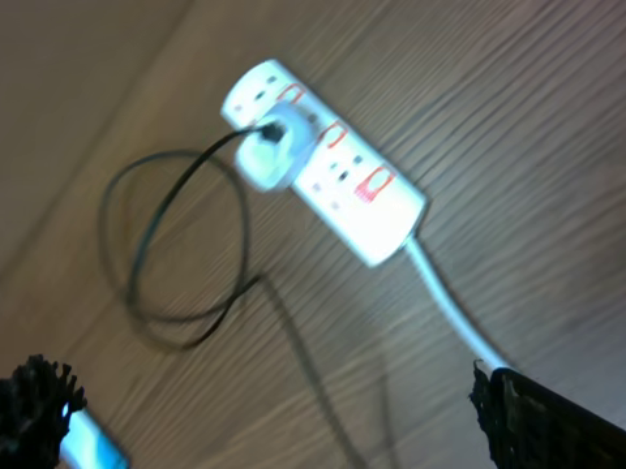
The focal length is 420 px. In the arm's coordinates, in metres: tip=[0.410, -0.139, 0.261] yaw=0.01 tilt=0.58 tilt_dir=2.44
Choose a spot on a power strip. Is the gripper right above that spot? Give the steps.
Power strip: pixel (351, 184)
Going straight down, the gripper lands at: (433, 258)
Error right in the picture ~ -0.061 m
Error up in the picture ~ 0.059 m
Picture right, in the arm's axes = (cos(yaw), sin(yaw)) = (cos(0.01), sin(0.01)) = (1.000, 0.010)
Picture up, in the arm's axes = (-sin(yaw), cos(yaw)) = (-0.010, 1.000)
Move = error right * picture right + error up * picture up = -0.061 * (1.000, 0.010) + 0.059 * (-0.010, 1.000) = (-0.062, 0.058) m
Goal = tip + move = (0.410, -0.139) + (-0.062, 0.058) = (0.348, -0.081) m
Length of the move = sqrt((-0.062)**2 + 0.058**2) = 0.085 m
Lined up (within 0.02 m)? 0.085 >= 0.02, so no
